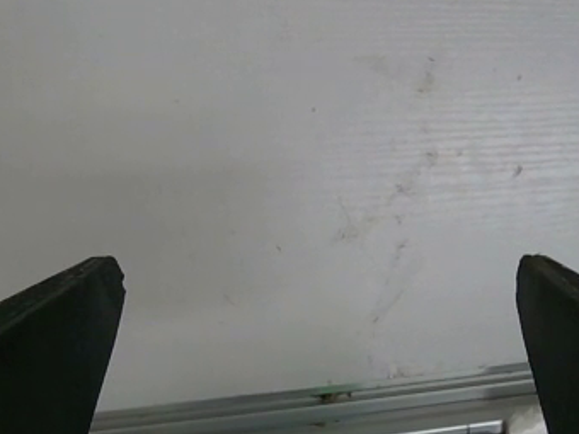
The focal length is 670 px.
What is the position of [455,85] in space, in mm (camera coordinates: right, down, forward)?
(72, -57, 283)

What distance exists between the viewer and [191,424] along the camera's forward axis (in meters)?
0.355

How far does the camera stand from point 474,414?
0.369m

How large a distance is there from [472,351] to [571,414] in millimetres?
244

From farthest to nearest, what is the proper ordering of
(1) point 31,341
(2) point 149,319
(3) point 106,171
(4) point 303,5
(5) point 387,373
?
(5) point 387,373 > (2) point 149,319 > (3) point 106,171 > (4) point 303,5 > (1) point 31,341

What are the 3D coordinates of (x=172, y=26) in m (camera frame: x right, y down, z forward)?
(-0.045, -0.075, 0.263)

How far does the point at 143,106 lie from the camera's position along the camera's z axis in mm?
277

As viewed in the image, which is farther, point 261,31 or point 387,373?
point 387,373

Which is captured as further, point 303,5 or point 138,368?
point 138,368

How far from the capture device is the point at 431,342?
345mm

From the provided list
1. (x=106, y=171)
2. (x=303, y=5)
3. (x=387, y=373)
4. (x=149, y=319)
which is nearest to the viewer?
(x=303, y=5)

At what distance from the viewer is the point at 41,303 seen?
11.7 cm

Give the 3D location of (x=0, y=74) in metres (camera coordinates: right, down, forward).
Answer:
(-0.112, -0.056, 0.267)

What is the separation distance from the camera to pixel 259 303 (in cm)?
32.5

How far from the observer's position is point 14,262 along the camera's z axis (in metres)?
0.304

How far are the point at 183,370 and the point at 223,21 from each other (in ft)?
0.566

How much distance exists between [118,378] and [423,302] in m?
0.156

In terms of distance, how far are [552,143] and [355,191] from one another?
0.095 metres

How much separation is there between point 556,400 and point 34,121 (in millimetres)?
229

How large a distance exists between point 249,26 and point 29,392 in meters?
0.188

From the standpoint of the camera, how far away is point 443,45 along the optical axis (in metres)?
0.275

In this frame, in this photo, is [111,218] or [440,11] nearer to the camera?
[440,11]

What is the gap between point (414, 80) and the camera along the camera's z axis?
0.921 feet
